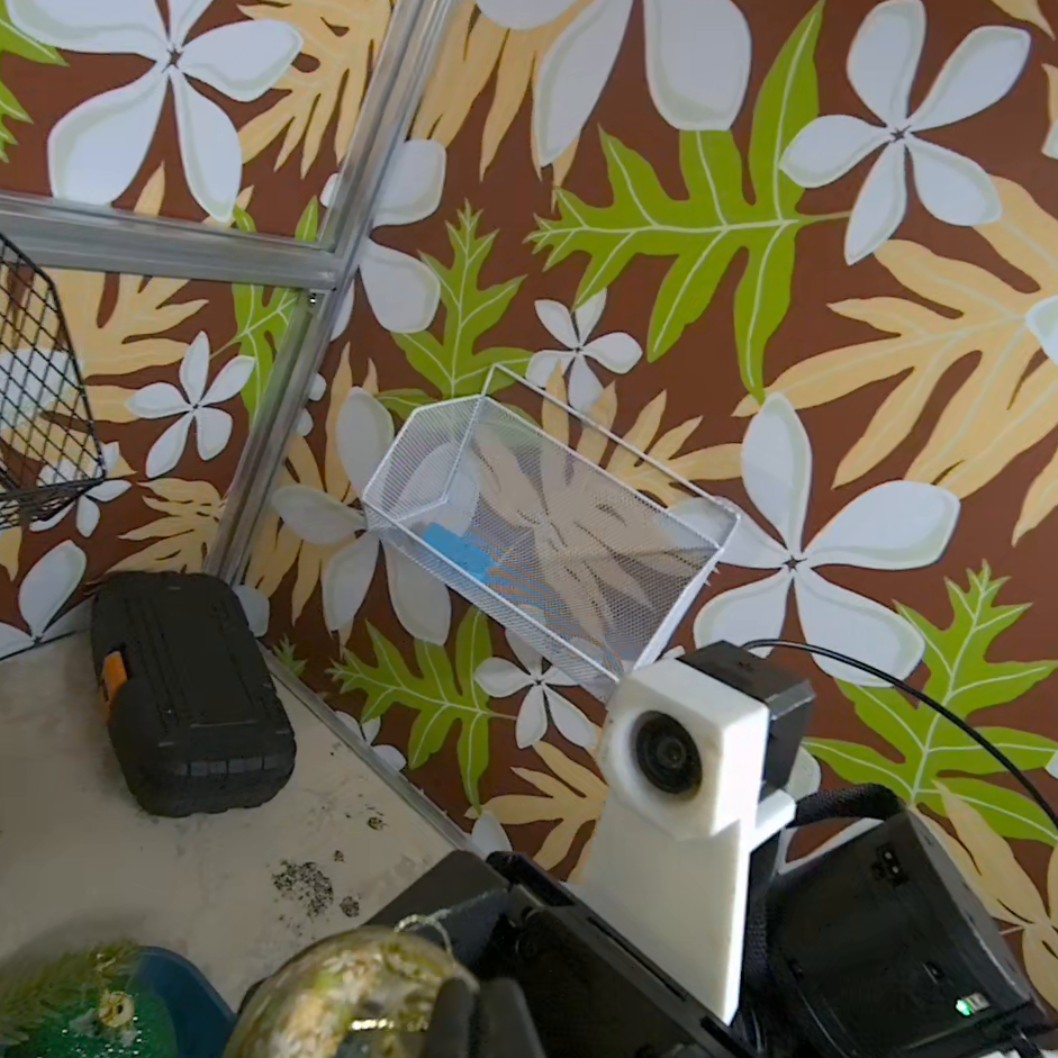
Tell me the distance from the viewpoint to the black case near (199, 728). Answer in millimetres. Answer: Approx. 655 millimetres
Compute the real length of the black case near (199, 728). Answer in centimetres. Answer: Approx. 24 centimetres
